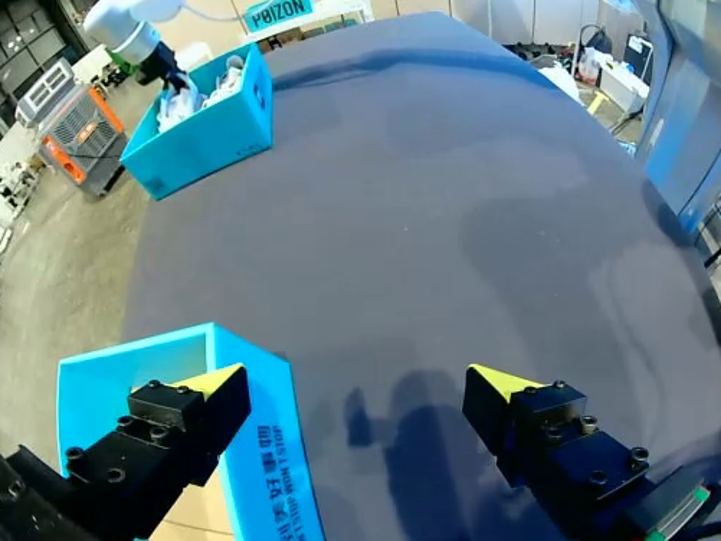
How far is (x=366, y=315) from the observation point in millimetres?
346

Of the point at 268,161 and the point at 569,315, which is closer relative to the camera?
the point at 569,315

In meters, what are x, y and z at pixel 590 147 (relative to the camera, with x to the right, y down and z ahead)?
(0.405, -0.208, 0.387)

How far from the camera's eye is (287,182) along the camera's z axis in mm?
482

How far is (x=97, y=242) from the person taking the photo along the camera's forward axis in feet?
6.345

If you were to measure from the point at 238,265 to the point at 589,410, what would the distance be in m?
0.492

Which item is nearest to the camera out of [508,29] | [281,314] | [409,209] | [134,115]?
[281,314]

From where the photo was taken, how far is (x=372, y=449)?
274 mm

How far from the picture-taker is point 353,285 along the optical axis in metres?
0.367

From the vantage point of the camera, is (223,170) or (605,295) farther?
(223,170)

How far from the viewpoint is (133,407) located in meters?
0.063

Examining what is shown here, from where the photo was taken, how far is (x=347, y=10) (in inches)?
50.63

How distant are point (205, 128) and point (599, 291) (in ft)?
2.178

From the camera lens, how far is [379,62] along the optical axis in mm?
639

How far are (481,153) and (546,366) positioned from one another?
12.77 inches

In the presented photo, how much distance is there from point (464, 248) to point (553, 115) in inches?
14.32

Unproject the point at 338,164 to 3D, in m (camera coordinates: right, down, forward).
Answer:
(-0.035, -0.172, 0.473)

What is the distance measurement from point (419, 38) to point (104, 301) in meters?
2.342

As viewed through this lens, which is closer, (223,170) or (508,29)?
(223,170)

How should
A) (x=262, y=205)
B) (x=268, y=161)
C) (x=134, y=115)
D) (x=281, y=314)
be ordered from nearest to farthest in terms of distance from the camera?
(x=281, y=314) → (x=262, y=205) → (x=268, y=161) → (x=134, y=115)

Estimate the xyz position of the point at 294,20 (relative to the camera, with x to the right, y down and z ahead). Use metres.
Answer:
(-0.387, -1.449, 1.300)

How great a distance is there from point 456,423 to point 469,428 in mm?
15

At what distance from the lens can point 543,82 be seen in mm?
492
